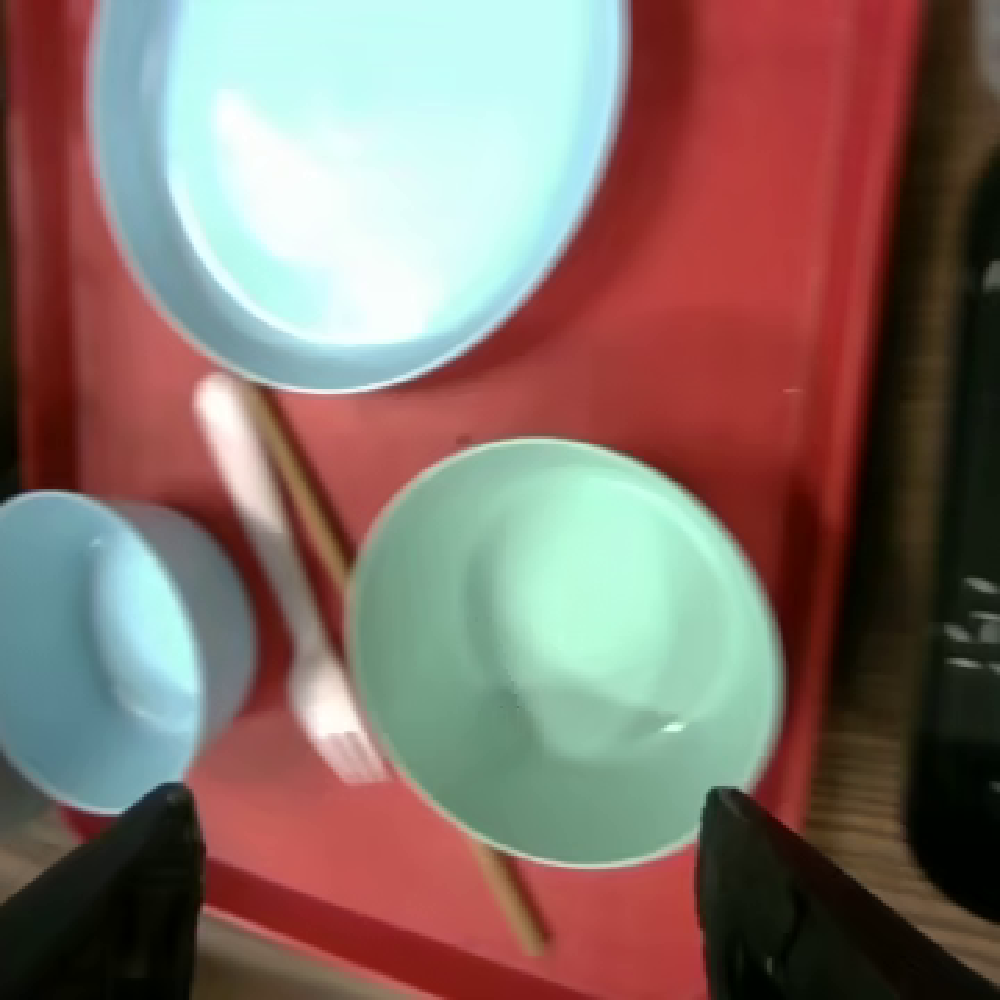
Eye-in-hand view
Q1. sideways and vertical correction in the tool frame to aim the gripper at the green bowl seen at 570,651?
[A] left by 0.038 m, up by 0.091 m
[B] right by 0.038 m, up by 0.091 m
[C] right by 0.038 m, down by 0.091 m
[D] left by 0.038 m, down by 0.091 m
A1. [C]

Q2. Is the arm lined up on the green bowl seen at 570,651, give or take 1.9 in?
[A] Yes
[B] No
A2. [B]

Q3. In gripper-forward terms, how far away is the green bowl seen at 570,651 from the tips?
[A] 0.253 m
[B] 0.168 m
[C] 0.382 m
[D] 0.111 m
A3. [B]

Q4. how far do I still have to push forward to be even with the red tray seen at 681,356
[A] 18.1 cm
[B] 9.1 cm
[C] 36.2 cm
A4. [A]

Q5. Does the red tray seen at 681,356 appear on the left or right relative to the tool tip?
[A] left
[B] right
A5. [B]

